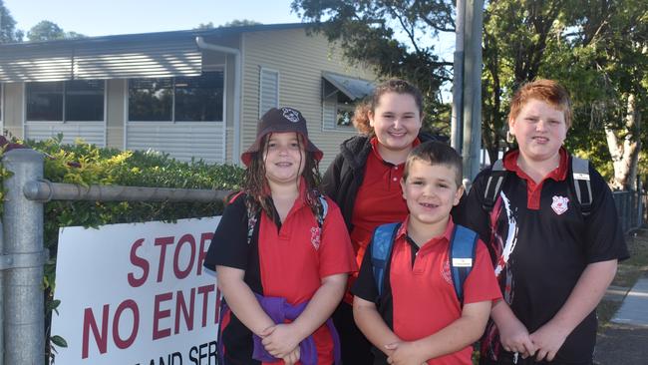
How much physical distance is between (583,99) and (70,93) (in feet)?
51.3

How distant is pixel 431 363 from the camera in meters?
2.53

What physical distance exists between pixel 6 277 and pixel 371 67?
12292 millimetres

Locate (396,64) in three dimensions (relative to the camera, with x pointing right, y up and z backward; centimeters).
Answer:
(139, 227, -1259)

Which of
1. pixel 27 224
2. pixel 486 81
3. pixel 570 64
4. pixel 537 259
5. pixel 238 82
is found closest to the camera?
pixel 27 224

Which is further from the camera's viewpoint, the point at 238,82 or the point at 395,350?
the point at 238,82

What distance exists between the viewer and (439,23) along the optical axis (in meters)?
12.6

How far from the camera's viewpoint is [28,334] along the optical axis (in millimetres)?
2252

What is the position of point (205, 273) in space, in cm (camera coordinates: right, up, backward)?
(-57, -44, -316)

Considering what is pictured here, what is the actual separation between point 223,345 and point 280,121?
37.2 inches

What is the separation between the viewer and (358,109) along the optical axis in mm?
3426

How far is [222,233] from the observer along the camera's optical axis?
2553 millimetres

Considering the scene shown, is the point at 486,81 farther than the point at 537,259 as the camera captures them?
Yes

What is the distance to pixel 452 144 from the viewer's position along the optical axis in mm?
6562

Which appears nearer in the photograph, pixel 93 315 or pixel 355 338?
pixel 93 315

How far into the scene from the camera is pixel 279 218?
2658mm

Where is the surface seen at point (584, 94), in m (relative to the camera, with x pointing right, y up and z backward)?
(4.11, 1.39, -10.33)

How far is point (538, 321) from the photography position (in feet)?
8.93

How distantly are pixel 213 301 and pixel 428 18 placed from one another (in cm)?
1037

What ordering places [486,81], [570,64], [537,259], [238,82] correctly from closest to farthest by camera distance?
1. [537,259]
2. [570,64]
3. [486,81]
4. [238,82]

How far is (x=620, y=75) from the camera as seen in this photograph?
11.7m

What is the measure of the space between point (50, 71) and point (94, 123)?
1945 millimetres

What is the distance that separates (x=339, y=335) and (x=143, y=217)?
109 cm
